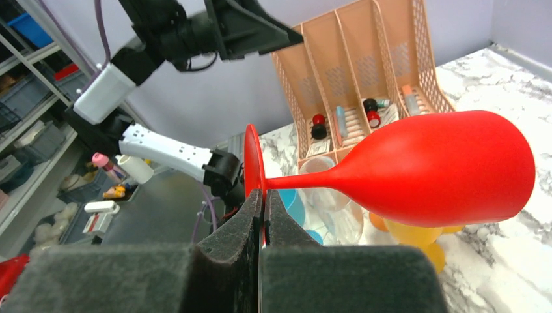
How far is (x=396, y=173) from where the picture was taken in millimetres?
166

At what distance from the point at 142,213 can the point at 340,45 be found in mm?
734

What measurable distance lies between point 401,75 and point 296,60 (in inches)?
11.03

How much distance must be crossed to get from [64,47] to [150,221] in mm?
495

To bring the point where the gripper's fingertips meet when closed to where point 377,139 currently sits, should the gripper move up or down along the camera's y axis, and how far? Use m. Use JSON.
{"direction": "up", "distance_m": 0.031}

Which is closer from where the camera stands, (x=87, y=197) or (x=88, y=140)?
(x=88, y=140)

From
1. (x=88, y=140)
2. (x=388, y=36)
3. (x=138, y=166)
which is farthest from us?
(x=138, y=166)

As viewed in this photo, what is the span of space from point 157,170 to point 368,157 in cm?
93.5

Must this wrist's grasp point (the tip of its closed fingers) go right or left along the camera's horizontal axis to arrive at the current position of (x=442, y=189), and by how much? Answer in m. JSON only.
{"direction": "right", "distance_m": 0.101}

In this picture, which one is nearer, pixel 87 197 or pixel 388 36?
pixel 388 36

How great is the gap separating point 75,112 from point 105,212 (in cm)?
45.3

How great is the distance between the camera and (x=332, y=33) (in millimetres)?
668

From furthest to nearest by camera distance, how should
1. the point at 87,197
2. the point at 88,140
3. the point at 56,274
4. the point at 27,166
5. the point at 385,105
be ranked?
1. the point at 87,197
2. the point at 27,166
3. the point at 385,105
4. the point at 88,140
5. the point at 56,274

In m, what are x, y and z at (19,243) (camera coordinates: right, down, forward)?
(-1.850, 0.609, 2.001)

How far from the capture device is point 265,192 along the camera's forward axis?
0.139 meters

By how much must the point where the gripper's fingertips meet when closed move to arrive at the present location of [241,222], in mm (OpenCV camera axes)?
(-7, 3, -53)

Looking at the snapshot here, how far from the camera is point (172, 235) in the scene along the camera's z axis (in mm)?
731

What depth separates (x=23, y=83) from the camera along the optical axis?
6.750ft

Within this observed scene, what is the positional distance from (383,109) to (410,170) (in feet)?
2.070

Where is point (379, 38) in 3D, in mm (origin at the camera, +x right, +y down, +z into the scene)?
(242, -285, 670)

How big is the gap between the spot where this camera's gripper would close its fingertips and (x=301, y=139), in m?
0.565

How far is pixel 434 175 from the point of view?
163 millimetres

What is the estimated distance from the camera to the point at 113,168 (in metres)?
0.998

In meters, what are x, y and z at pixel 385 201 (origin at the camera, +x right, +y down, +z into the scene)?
(0.066, 0.026, 0.172)

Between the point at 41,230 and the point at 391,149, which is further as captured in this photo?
the point at 41,230

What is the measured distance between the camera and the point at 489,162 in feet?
0.531

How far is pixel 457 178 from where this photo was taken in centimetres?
16.2
